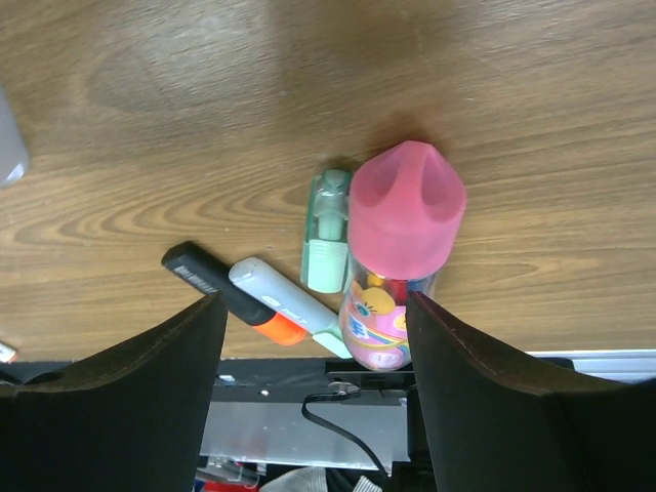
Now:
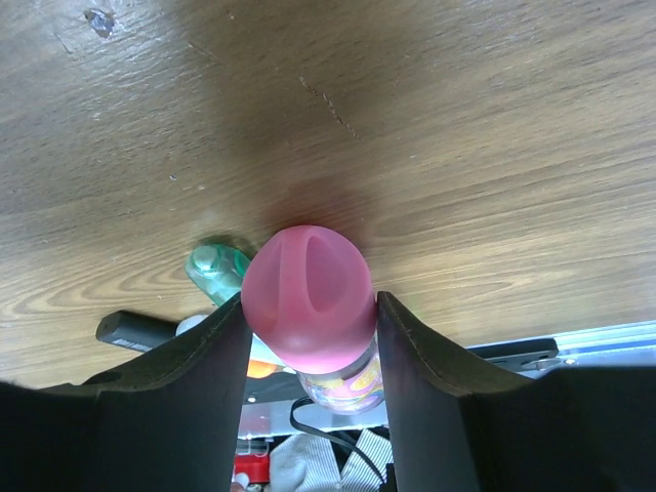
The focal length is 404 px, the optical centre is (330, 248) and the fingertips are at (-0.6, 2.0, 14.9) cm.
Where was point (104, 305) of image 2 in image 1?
[176, 232]
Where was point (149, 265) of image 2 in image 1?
[231, 188]
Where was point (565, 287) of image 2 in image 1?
[587, 282]
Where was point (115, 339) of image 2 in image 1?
[178, 266]
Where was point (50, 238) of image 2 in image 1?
[166, 143]
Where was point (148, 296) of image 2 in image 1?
[217, 227]
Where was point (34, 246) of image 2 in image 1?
[150, 150]
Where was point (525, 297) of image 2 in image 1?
[548, 290]
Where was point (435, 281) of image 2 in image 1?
[468, 252]
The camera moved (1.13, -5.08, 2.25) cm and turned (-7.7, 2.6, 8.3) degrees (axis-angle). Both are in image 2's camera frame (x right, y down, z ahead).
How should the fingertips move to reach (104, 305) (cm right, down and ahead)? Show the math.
Match in image 1: (176, 232)
Lens distortion: small
Corrected for the turn = (176, 232) rotated by (7.7, -2.6, -8.3) degrees = (148, 201)
Shift in y = 201 - 305 = -104 px
Pixels from centre = 201 - 248 = -47 px
Depth = (focal length * move down - pixels from centre * move ahead) / shift = (404 * (-5.08) - (-47) * 2.25) / (-104) = (-2052.32 - (-105.75)) / (-104) = -1946.57 / (-104) = 18.7 cm
Right of the camera ≈ -10.6 cm
Down from the camera ≈ 2.7 cm
Offset = (right, down, depth) - fingertips = (-10.6, 2.7, 18.7) - (-0.6, 2.0, 14.9) = (-10.0, 0.7, 3.8) cm
Between the fingers? no
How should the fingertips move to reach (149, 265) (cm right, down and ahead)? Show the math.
Match in image 1: (231, 188)
Lens distortion: small
Corrected for the turn = (231, 188) rotated by (7.7, -2.6, -8.3) degrees = (196, 147)
Shift in y = 147 - 265 = -118 px
Pixels from centre = 147 - 248 = -101 px
Depth = (focal length * move down - pixels from centre * move ahead) / shift = (404 * (-5.08) - (-101) * 2.25) / (-118) = (-2052.32 - (-227.25)) / (-118) = -1825.07 / (-118) = 15.5 cm
Right of the camera = (x - centre x) * depth / focal length = (149 - 330) * 15.5 / 404 = -6.9 cm
Down from the camera = (y - centre y) * depth / focal length = (265 - 248) * 15.5 / 404 = 0.7 cm
Offset = (right, down, depth) - fingertips = (-6.9, 0.7, 15.5) - (-0.6, 2.0, 14.9) = (-6.3, -1.3, 0.6) cm
Between the fingers? no
